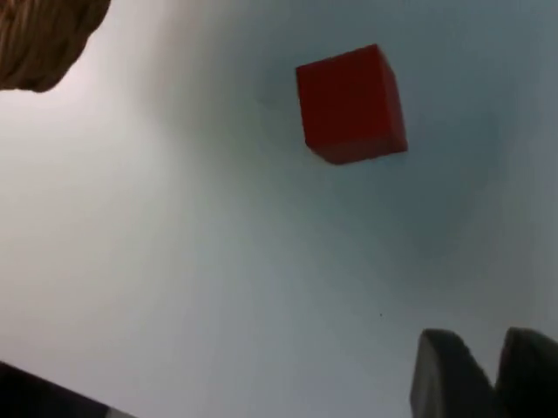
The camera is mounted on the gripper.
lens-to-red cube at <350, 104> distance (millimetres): 292
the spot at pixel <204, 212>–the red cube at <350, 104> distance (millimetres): 143
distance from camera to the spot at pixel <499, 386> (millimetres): 125
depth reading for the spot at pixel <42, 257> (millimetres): 444
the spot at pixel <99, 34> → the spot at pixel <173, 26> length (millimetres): 74
